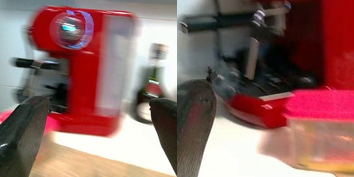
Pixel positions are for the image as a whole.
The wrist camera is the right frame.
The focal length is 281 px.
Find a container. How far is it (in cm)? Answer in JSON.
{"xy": [328, 128], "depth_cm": 27.4}
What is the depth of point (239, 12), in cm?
45.7
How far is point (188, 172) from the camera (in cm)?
7.2
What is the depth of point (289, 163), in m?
0.311
